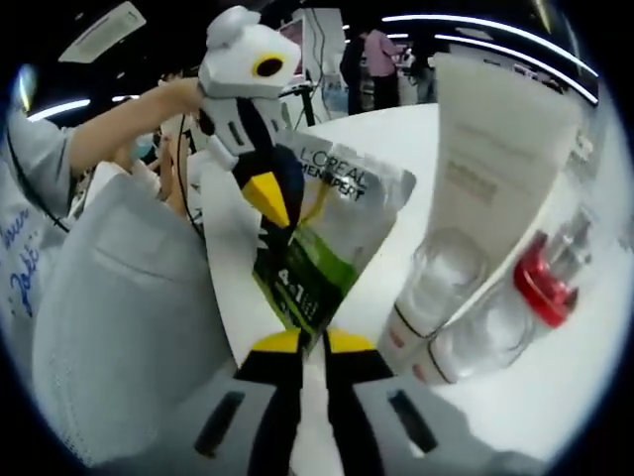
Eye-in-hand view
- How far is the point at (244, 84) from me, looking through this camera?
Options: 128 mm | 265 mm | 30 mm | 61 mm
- 128 mm
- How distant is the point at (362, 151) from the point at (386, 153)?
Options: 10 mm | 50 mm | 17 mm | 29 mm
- 50 mm
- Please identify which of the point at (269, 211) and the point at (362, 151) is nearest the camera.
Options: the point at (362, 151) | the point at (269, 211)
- the point at (269, 211)
